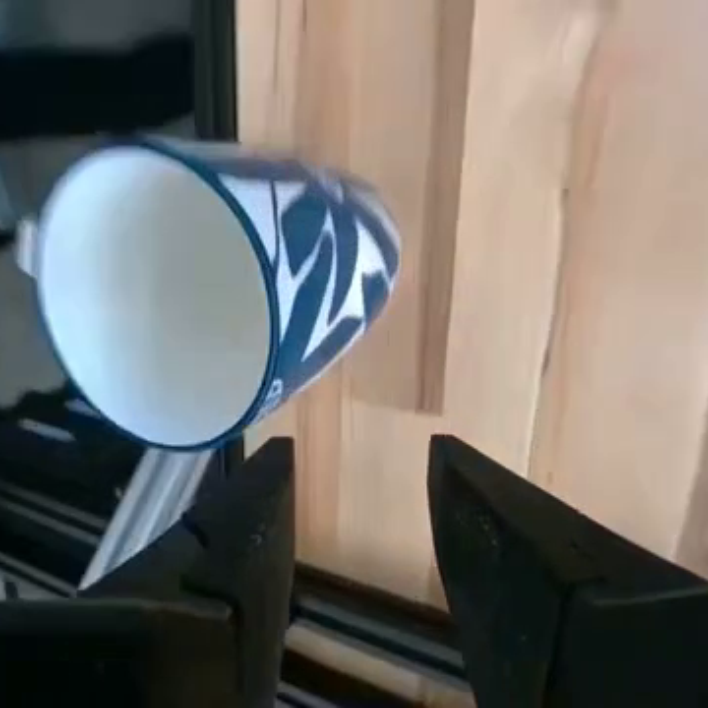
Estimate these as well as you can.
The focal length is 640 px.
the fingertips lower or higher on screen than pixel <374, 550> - higher
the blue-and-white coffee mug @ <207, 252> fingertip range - 2.8in
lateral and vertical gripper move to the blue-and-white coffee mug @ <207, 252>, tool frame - 1.3in left / 1.0in up
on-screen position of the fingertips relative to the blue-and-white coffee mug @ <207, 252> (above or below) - below
